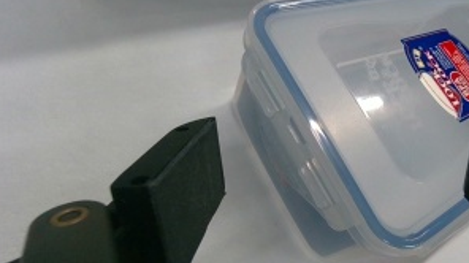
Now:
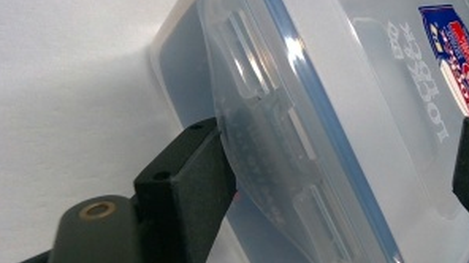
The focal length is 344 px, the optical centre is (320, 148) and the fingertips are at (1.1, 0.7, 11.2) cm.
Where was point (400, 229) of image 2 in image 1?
[368, 184]
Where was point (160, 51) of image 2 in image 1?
[237, 100]
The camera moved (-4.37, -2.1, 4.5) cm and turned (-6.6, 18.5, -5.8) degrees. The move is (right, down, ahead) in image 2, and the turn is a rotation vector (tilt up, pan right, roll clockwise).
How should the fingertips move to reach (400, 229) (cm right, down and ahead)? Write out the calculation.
In image 1: (368, 184)
Lens distortion: small
Without the rotation = (368, 184) rotated by (6.6, -18.5, 5.8) degrees = (254, 143)
Shift in x = 254 - 400 = -146 px
Pixels from centre = 254 - 320 = -66 px
Depth = (focal length * move right - pixels from centre * move ahead) / shift = (344 * (-4.37) - (-66) * 4.5) / (-146) = (-1503.28 - (-297)) / (-146) = -1206.28 / (-146) = 8.3 cm
Right of the camera = (x - centre x) * depth / focal length = (400 - 320) * 8.3 / 344 = 1.9 cm
Down from the camera = (y - centre y) * depth / focal length = (229 - 148) * 8.3 / 344 = 2.0 cm
From the fingertips = (right, down, depth) - fingertips = (1.9, 2.0, 8.3) - (1.1, 0.7, 11.2) = (0.8, 1.3, -2.9) cm
If I closed now, would that point be between the fingertips? maybe
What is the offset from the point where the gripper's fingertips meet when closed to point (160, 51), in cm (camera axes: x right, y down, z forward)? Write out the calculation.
In image 1: (237, 100)
Lens distortion: small
Without the rotation = (237, 100) rotated by (6.6, -18.5, 5.8) degrees = (109, 32)
Shift in x = 109 - 160 = -51 px
Pixels from centre = 109 - 320 = -211 px
Depth = (focal length * move right - pixels from centre * move ahead) / shift = (344 * (-4.37) - (-211) * 4.5) / (-51) = (-1503.28 - (-949.5)) / (-51) = -553.78 / (-51) = 10.9 cm
Right of the camera = (x - centre x) * depth / focal length = (160 - 320) * 10.9 / 344 = -5.1 cm
Down from the camera = (y - centre y) * depth / focal length = (51 - 148) * 10.9 / 344 = -3.1 cm
From the fingertips = (right, down, depth) - fingertips = (-5.1, -3.1, 10.9) - (1.1, 0.7, 11.2) = (-6.2, -3.8, -0.3) cm
If I closed now, would that point be between the fingertips? no
